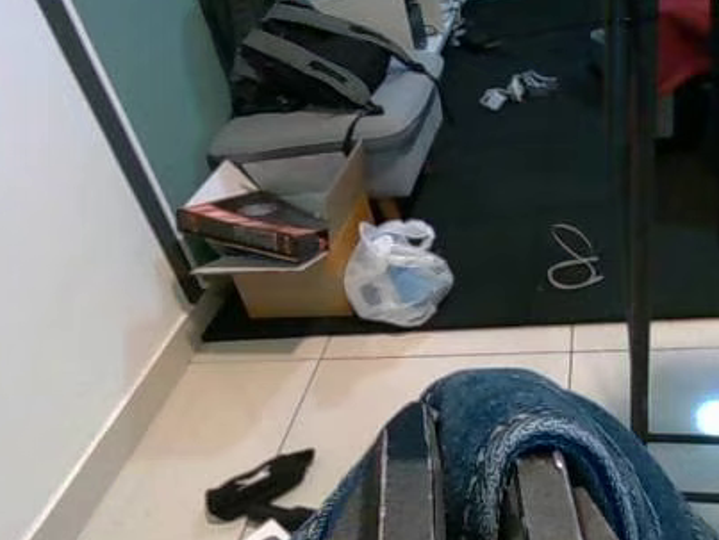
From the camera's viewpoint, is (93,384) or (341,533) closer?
(341,533)

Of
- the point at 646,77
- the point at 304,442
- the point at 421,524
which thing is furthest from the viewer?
the point at 304,442

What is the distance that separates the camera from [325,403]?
4.237 feet

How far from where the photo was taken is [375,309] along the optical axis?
1.390 metres

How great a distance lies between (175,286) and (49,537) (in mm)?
524

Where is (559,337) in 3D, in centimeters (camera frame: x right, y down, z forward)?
(35.8, 12.1, 127.4)

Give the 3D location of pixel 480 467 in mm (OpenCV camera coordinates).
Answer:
(15, 24, 85)

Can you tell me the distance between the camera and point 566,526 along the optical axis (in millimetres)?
76

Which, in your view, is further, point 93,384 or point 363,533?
point 93,384

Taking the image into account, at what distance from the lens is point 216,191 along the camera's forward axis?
4.924ft

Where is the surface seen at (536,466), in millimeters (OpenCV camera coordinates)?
(21, 23, 84)

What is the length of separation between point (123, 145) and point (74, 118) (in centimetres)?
11.2

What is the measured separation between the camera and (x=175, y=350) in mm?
1441

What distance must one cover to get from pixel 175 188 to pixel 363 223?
38.7 cm

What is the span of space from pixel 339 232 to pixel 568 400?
129.6 centimetres

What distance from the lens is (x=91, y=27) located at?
4.331 ft

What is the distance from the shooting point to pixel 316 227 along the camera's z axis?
4.448 ft

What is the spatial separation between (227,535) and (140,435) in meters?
0.310

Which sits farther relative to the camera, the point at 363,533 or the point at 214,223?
the point at 214,223

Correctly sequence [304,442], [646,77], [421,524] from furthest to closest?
1. [304,442]
2. [646,77]
3. [421,524]

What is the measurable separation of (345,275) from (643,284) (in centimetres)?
82.0

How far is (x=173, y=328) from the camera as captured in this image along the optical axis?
1.445m

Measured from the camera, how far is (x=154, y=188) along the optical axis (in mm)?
1428
